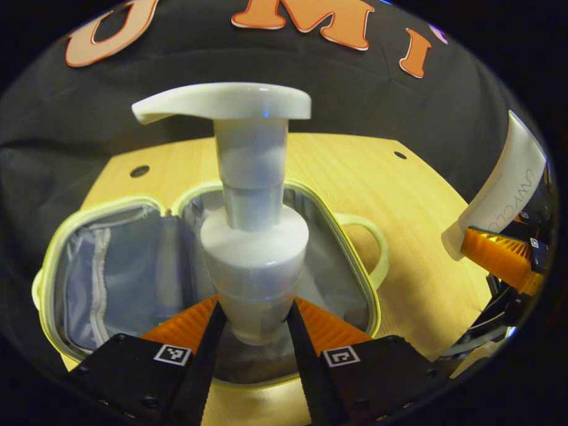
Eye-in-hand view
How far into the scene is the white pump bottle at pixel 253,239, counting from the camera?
Depth: 78 mm.
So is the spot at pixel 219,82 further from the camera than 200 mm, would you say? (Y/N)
Y
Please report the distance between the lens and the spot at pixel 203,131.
Depth: 499 mm.
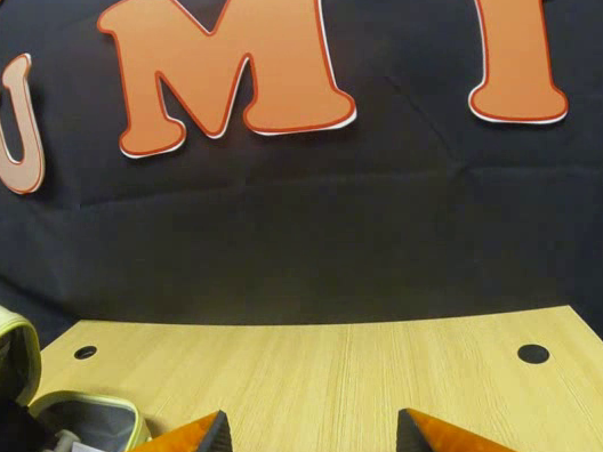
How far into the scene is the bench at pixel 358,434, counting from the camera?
Depth: 385 mm.
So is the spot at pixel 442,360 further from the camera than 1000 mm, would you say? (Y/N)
N
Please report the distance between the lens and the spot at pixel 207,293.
Depth: 642 mm.
